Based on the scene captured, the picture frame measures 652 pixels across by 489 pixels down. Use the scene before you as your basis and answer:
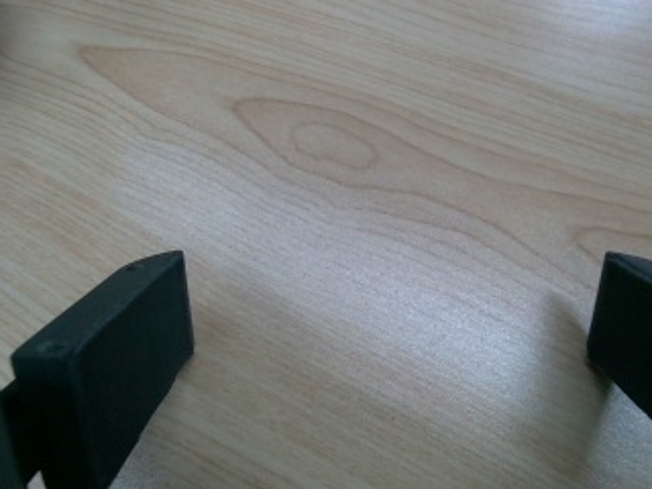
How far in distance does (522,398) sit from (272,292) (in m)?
0.061

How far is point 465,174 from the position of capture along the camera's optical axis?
118mm

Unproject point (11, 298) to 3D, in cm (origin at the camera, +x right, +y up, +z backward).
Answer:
(-7.5, -1.3, -11.0)

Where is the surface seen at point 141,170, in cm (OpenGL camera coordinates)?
(-5.0, 2.0, -12.4)

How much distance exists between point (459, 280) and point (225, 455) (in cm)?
6.5

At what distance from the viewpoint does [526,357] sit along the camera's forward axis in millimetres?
97

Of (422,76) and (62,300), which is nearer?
(62,300)

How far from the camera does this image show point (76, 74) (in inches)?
5.53

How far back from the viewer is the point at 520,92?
128 mm

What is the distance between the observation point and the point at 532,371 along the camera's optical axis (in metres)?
0.095

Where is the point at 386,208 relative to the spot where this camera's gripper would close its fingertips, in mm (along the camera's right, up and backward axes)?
(1, 16, -3)

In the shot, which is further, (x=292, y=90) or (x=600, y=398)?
(x=292, y=90)

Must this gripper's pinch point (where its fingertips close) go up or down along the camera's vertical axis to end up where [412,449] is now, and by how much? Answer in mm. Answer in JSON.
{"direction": "down", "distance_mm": 36}

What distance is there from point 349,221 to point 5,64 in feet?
0.401

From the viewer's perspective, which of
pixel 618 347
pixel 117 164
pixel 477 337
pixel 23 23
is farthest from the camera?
pixel 23 23

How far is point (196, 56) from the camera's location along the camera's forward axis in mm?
141

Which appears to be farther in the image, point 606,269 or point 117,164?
point 117,164

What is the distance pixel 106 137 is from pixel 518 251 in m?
0.117

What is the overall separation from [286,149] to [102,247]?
0.054 m

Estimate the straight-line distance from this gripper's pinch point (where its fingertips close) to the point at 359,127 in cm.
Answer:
4.3

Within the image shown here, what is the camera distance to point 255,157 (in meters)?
0.123

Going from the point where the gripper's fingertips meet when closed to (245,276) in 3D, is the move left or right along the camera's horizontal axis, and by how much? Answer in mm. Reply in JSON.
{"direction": "left", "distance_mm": 34}

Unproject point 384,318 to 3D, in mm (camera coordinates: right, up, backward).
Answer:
(14, -17, -102)

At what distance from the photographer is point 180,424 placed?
3.74 inches

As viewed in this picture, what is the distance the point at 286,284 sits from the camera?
0.108 m

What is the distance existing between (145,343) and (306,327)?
0.039m

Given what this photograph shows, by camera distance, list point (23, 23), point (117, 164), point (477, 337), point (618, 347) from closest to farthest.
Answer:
1. point (618, 347)
2. point (477, 337)
3. point (117, 164)
4. point (23, 23)
